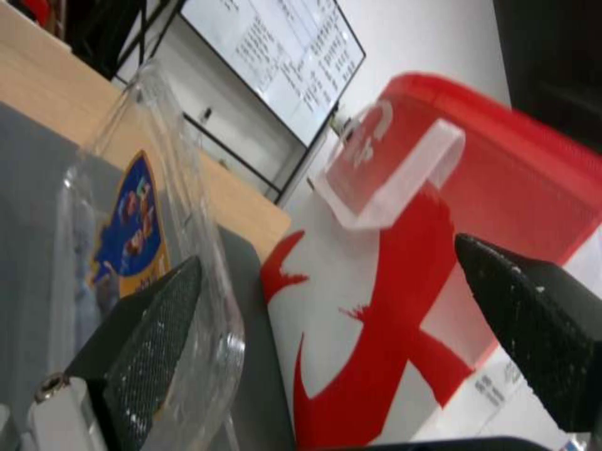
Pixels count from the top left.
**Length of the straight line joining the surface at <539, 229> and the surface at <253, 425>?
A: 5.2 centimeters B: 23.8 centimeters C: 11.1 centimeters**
B

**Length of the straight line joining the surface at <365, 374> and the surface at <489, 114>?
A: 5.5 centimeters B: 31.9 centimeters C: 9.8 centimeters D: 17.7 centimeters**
D

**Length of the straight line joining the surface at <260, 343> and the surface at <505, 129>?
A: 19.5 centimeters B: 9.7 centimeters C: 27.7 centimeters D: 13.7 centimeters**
C

